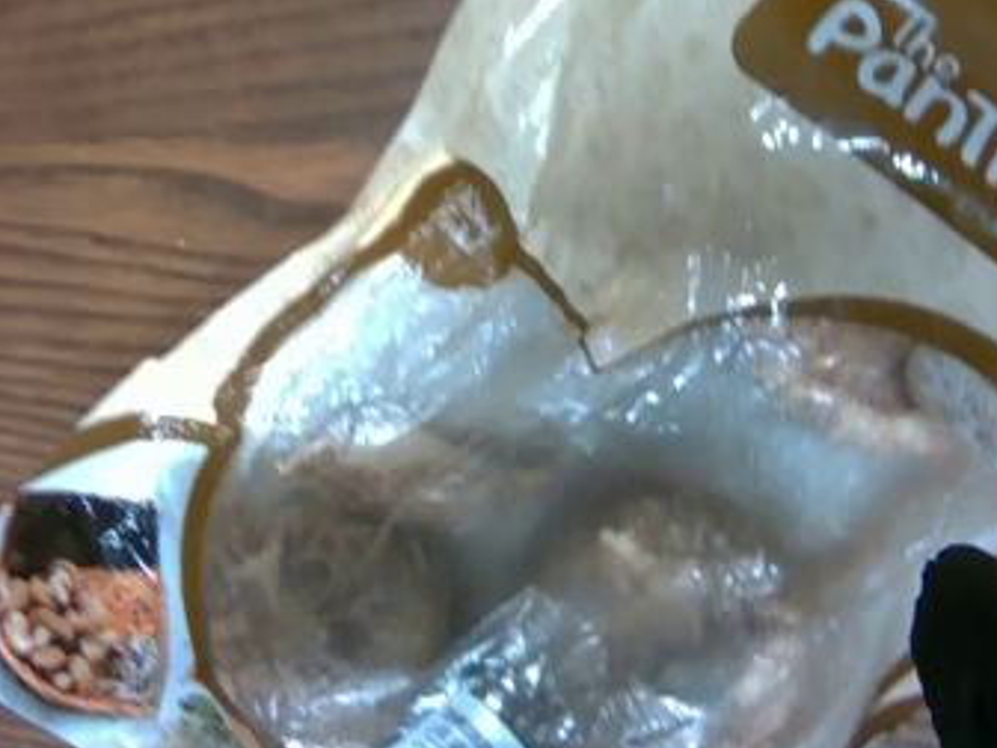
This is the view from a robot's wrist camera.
> Which way, up or down in the image, would the white barcode sticker seen at (452, 734) have to slide to end up at the crinkled plastic bag seen at (867, 247)?
Up
> Determine if the crinkled plastic bag seen at (867, 247) sits right or left of the white barcode sticker seen at (452, 734) in the picture.
Right
> Suppose the gripper extends 0.025 meters forward. Do the fingertips end up beyond the point level with the crinkled plastic bag seen at (867, 247)?
No
> If the camera-carrying gripper advances 0.049 meters, do the fingertips stop short of the point even with the white barcode sticker seen at (452, 734)?
No
